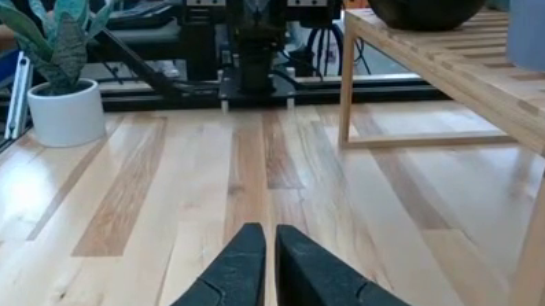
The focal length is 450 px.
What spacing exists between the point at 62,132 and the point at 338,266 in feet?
2.040

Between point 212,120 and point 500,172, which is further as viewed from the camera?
point 212,120

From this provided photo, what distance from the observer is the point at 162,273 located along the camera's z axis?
366mm

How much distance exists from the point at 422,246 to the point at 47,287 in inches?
12.67

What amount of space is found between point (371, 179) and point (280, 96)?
0.289m

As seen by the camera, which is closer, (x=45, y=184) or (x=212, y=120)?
(x=45, y=184)

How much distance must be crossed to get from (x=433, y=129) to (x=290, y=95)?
0.766 feet

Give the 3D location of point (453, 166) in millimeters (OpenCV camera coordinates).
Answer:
(211, 17, 547)

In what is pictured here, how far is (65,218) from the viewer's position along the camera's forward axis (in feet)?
1.452

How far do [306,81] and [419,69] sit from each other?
0.539 meters

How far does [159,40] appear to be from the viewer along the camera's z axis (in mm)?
1137

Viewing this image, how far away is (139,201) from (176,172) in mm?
79

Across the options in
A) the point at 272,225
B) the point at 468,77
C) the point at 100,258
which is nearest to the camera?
the point at 468,77

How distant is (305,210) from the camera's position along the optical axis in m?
0.458

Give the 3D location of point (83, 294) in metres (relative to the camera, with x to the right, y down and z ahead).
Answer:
(-0.152, 0.113, 0.341)

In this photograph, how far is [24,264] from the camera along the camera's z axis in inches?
14.67

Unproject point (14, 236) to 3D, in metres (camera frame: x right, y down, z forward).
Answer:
(-0.254, 0.082, 0.413)

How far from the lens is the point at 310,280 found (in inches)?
2.90

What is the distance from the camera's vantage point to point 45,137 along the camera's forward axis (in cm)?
62.4

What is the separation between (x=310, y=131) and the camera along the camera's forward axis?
26.00 inches

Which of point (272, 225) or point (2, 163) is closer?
point (272, 225)

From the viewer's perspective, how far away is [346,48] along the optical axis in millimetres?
542

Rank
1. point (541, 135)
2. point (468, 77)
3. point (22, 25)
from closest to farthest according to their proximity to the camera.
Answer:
1. point (541, 135)
2. point (468, 77)
3. point (22, 25)
